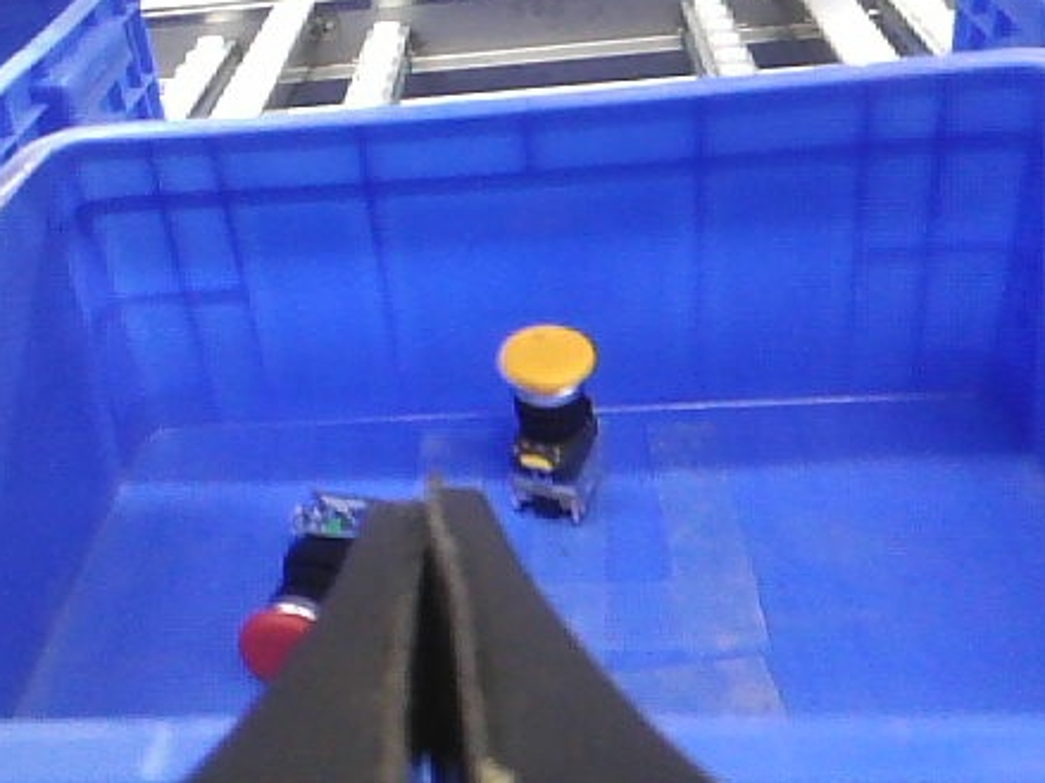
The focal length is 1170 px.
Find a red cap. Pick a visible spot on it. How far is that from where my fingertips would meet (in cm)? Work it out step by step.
Where the fingertips would meet: at (434, 584), depth ≈ 11.7 cm
Red cap: at (272, 634), depth ≈ 42.9 cm
Ahead = object depth - fingertip depth = 42.9 - 11.7 = 31.2 cm
Right of the fingertips ≈ -5.1 cm
Down from the fingertips ≈ 10.3 cm
Total distance = √(ahead² + right² + down²) = √(31.2² + (-5.1)² + 10.3²) = 33.2 cm
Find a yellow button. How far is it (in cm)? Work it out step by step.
Location: (546, 360)
Edge pixels: (498, 359), (596, 359)
Apparent span = 596 - 498 = 98 px
Real span ≈ 3.9 cm
Depth = focal length × real span / apparent span = 1170 × 3.9 / 98 = 46.6 cm
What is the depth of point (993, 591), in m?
0.437
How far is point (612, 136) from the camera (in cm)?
48.1
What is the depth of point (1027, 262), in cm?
48.5
